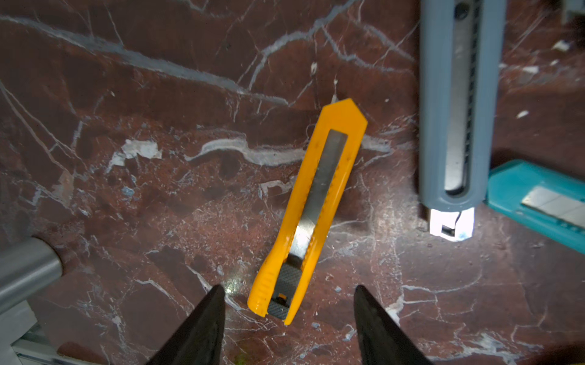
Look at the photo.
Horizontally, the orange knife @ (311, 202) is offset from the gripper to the right.
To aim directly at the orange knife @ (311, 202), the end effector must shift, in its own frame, up.
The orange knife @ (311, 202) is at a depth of 116 millimeters.
